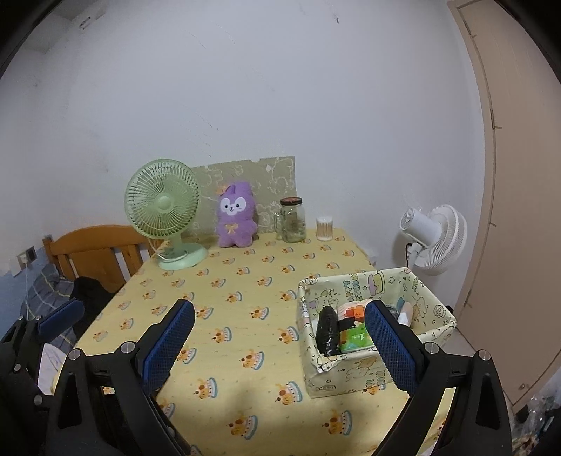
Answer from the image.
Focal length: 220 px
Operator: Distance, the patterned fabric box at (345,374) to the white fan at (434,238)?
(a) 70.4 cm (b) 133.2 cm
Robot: (a)
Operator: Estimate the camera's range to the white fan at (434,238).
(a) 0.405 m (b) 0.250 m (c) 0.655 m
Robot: (c)
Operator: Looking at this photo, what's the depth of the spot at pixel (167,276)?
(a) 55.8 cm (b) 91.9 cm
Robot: (a)
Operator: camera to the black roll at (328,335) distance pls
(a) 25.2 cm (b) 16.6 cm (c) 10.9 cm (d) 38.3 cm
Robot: (a)
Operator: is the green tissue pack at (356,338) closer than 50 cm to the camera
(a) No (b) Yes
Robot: (b)
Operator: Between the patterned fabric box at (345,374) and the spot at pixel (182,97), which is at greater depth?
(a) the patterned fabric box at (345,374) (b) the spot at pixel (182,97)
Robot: (b)
